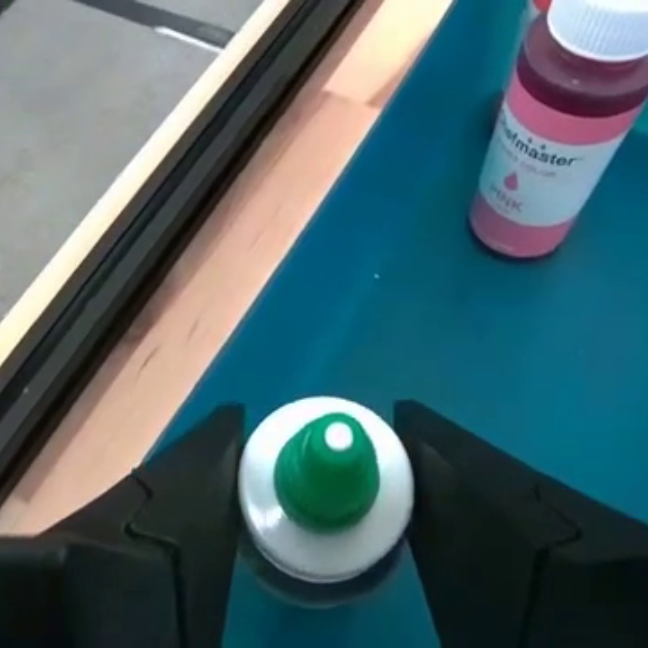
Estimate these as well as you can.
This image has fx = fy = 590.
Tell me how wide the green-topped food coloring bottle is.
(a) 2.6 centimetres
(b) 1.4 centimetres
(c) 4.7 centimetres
(a) 2.6 centimetres
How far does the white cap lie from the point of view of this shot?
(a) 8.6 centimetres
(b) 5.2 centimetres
(a) 8.6 centimetres
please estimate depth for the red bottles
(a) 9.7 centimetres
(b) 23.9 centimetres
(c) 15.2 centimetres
(c) 15.2 centimetres
